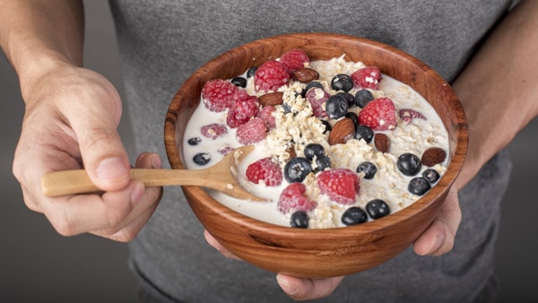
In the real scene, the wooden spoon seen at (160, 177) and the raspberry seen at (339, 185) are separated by 0.109 m, point to point.
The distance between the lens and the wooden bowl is 0.646 m.
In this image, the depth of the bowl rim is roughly 0.646 m.
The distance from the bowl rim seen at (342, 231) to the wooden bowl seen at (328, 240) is 0.009 m.
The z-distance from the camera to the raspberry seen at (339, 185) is 0.667 m.
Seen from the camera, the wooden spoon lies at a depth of 0.669 m.
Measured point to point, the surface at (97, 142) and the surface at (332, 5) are 0.232 m apart.
